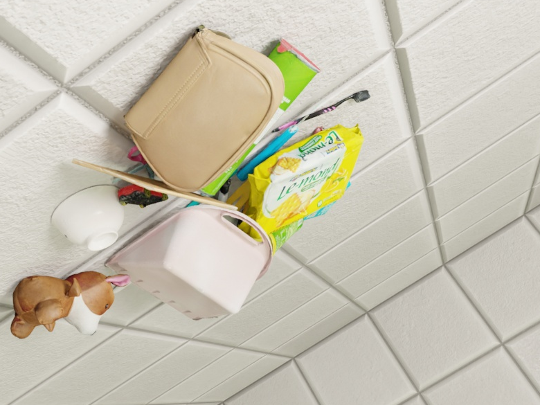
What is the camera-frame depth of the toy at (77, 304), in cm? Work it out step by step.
Opposite edges: (14, 288), (130, 282)
True size parallel to the image plane ≈ 20.3 cm
Size in the image = √((130 − 14)² + (288 − 282)²) = 116 px
Focal length ≈ 640 px
Distance = focal length × true size / size in the image = 640 × 20.3 / 116 = 112.0 cm
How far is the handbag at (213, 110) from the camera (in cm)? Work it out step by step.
Opposite edges: (262, 53), (157, 177)
True size parallel to the image plane ≈ 20.7 cm
Size in the image = √((262 − 157)² + (177 − 53)²) = 162 px
Distance = focal length × true size / size in the image = 640 × 20.7 / 162 = 81.8 cm
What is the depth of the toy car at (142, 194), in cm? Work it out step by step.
Opposite edges: (117, 191), (167, 199)
True size parallel to the image plane ≈ 8.0 cm
Size in the image = √((167 − 117)² + (199 − 191)²) = 51 px
Distance = focal length × true size / size in the image = 640 × 8.0 / 51 = 100.4 cm
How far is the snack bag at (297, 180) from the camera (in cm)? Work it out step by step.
Opposite edges: (247, 207), (360, 149)
True size parallel to the image plane ≈ 22.4 cm
Size in the image = √((360 − 247)² + (207 − 149)²) = 127 px
Distance = focal length × true size / size in the image = 640 × 22.4 / 127 = 112.9 cm
